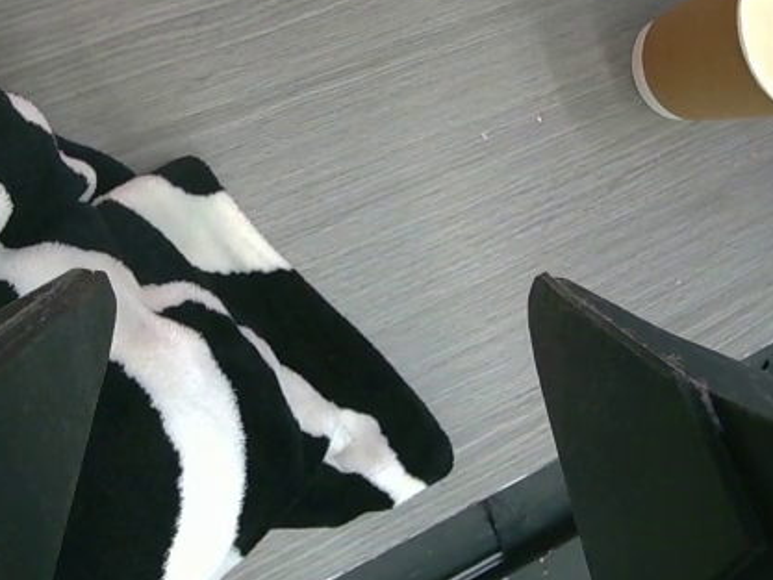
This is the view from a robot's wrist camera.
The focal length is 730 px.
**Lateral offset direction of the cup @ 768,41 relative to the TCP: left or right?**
Right

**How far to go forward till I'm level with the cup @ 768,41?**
0.177 meters

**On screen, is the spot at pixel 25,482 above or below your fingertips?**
Below

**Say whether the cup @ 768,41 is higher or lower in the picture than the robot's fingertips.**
Higher

